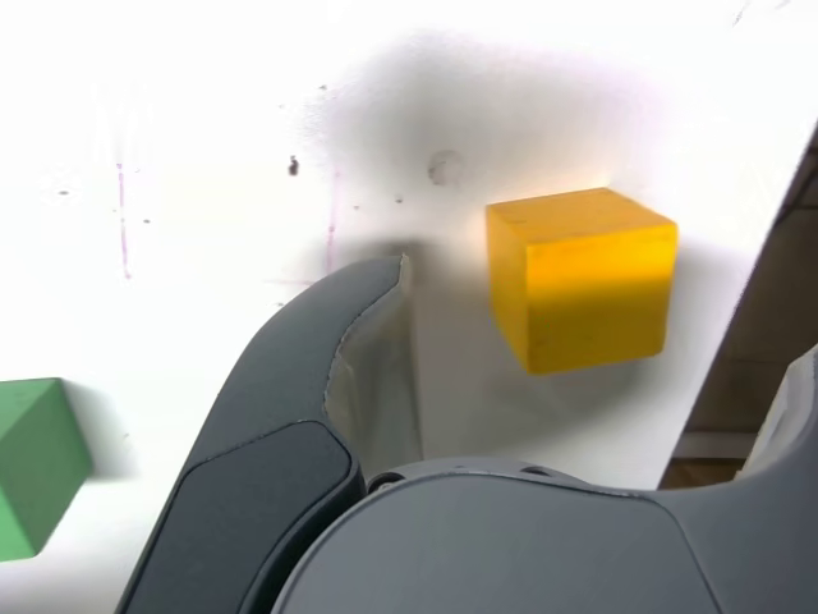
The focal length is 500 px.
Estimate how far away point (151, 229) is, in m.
0.15
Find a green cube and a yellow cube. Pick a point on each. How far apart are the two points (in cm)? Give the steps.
Green cube: pixel (44, 453), depth ≈ 15.7 cm
Yellow cube: pixel (580, 261), depth ≈ 13.0 cm
Offset in the image plane ≈ 17.1 cm
Depth offset = 15.7 - 13.0 = 2.7 cm
Distance = sqrt(offset in the image plane^2 + depth offset^2) = sqrt(17.1^2 + 2.7^2) = 17.3 cm
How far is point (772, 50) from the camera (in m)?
0.15
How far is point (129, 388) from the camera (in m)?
0.17
